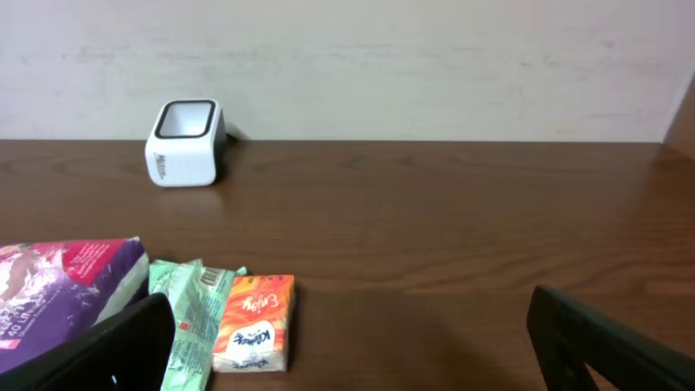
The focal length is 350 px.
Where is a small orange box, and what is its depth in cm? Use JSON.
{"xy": [250, 351], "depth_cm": 23.9}
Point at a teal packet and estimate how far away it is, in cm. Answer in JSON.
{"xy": [193, 284], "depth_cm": 28.1}
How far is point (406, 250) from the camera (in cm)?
36.2
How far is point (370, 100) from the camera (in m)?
0.58
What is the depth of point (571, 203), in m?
0.44
